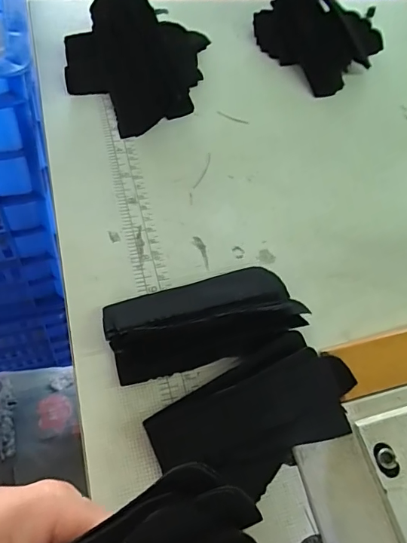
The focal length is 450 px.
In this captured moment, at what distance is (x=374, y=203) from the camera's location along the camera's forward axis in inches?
14.77

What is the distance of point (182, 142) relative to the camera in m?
0.368

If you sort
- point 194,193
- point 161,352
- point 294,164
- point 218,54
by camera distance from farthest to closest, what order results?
point 218,54, point 294,164, point 194,193, point 161,352

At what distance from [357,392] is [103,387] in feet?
0.505

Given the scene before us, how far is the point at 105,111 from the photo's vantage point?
14.75 inches

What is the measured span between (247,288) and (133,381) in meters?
0.091

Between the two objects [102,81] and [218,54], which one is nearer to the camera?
[102,81]

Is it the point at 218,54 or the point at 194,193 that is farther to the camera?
the point at 218,54

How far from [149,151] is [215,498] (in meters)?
0.282

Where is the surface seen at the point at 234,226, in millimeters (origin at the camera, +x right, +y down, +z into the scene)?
(23, -34, 334)

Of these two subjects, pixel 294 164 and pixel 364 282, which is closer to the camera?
pixel 364 282

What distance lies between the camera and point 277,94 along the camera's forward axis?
1.382 ft

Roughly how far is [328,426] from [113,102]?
0.301 meters

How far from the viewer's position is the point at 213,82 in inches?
16.11

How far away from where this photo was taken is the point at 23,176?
42.7cm

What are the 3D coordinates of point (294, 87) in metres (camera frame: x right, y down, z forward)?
(0.088, -0.179, 0.431)

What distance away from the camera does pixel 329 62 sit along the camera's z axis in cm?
43.7

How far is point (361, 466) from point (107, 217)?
0.227m

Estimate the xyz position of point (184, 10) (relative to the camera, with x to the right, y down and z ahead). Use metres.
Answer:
(-0.020, -0.273, 0.462)

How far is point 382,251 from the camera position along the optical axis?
1.131 feet

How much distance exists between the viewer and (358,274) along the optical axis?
329 mm

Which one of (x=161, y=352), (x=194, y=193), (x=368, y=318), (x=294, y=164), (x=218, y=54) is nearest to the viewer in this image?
(x=161, y=352)
